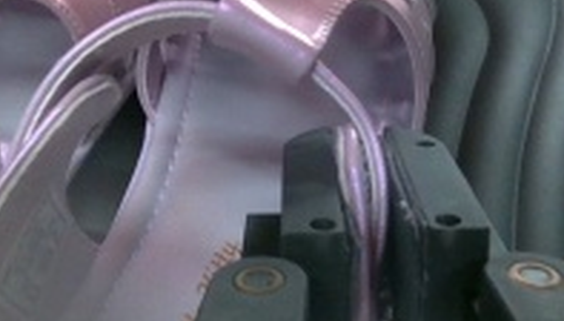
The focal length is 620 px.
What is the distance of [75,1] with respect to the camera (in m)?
0.154

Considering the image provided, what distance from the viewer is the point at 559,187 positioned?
17.7 cm

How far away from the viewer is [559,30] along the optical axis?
0.206 m

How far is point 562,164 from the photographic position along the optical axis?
181 millimetres

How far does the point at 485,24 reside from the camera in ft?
0.695

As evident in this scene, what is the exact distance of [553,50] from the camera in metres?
0.203

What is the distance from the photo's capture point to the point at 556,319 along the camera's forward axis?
0.061m

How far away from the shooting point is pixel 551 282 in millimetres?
67

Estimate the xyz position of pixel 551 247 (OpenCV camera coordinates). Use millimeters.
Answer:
(74, 24, 168)

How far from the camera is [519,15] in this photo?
0.212m
